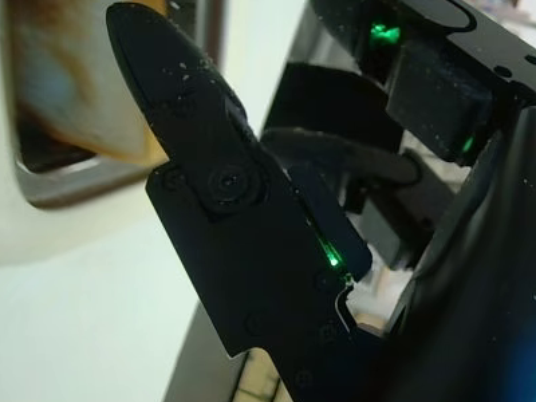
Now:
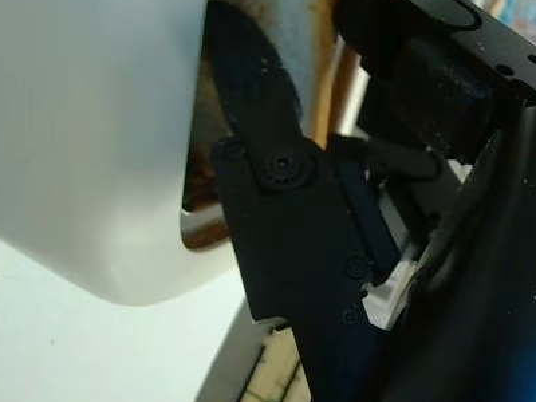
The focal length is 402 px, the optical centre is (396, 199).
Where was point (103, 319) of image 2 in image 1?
[37, 319]
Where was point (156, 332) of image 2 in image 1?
[102, 330]
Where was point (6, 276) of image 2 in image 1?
out of view
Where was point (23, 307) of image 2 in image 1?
out of view
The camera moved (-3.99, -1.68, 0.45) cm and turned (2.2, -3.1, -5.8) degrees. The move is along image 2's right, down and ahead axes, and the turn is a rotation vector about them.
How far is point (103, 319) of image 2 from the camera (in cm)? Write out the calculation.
Match in image 1: (37, 319)
Lens distortion: too large to triangulate
Estimated depth ≈ 31.0 cm
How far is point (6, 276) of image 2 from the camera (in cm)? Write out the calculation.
Match in image 1: out of view, so can't triangulate
Estimated depth ≈ 22.3 cm
